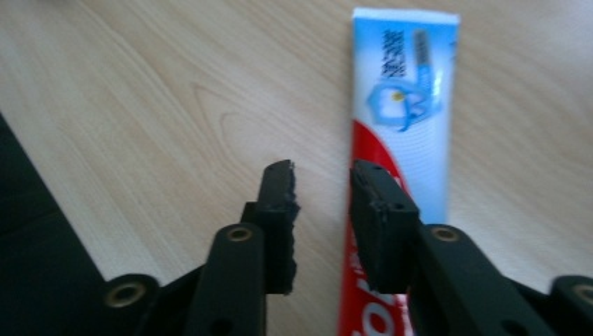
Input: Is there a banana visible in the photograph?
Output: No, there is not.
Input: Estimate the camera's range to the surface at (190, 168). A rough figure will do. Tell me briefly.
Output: Looks like 0.17 m.
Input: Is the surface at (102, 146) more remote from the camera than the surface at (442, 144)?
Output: yep
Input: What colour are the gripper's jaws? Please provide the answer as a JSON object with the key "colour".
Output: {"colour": "black"}
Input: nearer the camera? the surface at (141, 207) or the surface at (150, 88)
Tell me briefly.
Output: The surface at (141, 207) is closer.
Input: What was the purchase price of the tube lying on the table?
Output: The price of the tube cannot be determined from the photograph.
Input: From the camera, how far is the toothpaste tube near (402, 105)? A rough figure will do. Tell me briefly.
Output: 0.14 m.
